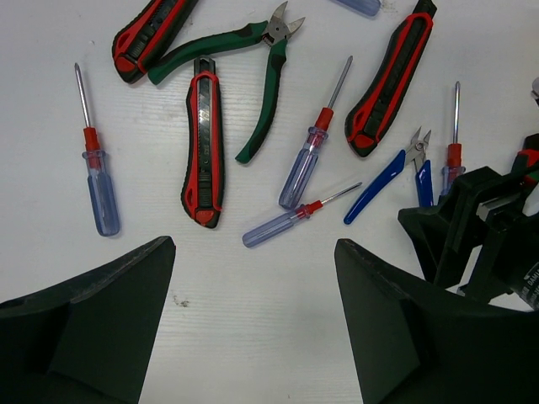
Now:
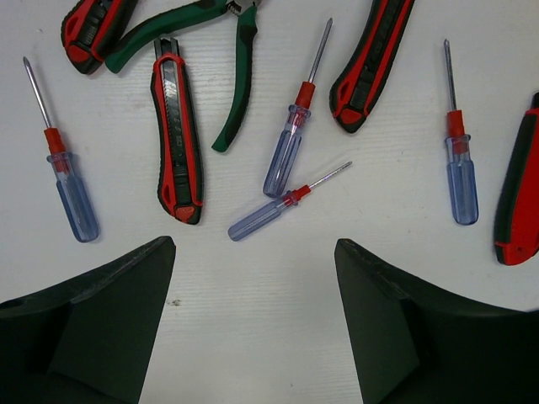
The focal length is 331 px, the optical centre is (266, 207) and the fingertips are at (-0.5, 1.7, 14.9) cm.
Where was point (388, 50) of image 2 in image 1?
[400, 86]
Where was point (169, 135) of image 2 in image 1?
[198, 143]
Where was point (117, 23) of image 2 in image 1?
[163, 42]
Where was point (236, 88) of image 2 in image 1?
[263, 108]
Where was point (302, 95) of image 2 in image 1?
[322, 119]
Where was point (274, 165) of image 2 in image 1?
[291, 179]
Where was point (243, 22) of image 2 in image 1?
[275, 51]
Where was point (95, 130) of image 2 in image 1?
[129, 133]
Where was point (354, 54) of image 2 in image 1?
[370, 87]
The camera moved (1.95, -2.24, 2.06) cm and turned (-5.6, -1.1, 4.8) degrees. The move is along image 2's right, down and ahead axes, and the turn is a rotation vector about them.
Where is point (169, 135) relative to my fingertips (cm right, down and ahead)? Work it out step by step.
Match in image 1: (198, 143)
Lens distortion: small
Without the rotation = (198, 143) rotated by (5.6, 1.1, -4.8) degrees = (197, 115)
Shift in x = 197 - 169 = 28 px
Pixels from centre = 197 - 266 = -69 px
Depth = (focal length * move right - pixels from centre * move ahead) / shift = (331 * 1.95 - (-69) * 2.06) / 28 = (645.45 - (-142.14)) / 28 = 787.59 / 28 = 28.1 cm
Right of the camera = (x - centre x) * depth / focal length = (169 - 266) * 28.1 / 331 = -8.2 cm
Down from the camera = (y - centre y) * depth / focal length = (135 - 207) * 28.1 / 331 = -6.1 cm
Offset = (right, down, depth) - fingertips = (-8.2, -6.1, 28.1) - (-0.5, 1.7, 14.9) = (-7.7, -7.8, 13.2) cm
Between the fingers? no
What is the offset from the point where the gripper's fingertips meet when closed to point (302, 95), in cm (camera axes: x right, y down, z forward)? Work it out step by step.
Match in image 1: (322, 119)
Lens distortion: small
Without the rotation = (322, 119) rotated by (5.6, 1.1, -4.8) degrees = (321, 78)
Shift in x = 321 - 302 = 19 px
Pixels from centre = 321 - 266 = 55 px
Depth = (focal length * move right - pixels from centre * move ahead) / shift = (331 * 1.95 - 55 * 2.06) / 19 = (645.45 - 113.3) / 19 = 532.15 / 19 = 28.0 cm
Right of the camera = (x - centre x) * depth / focal length = (302 - 266) * 28.0 / 331 = 3.0 cm
Down from the camera = (y - centre y) * depth / focal length = (95 - 207) * 28.0 / 331 = -9.5 cm
Offset = (right, down, depth) - fingertips = (3.0, -9.5, 28.0) - (-0.5, 1.7, 14.9) = (3.5, -11.2, 13.1) cm
Between the fingers? no
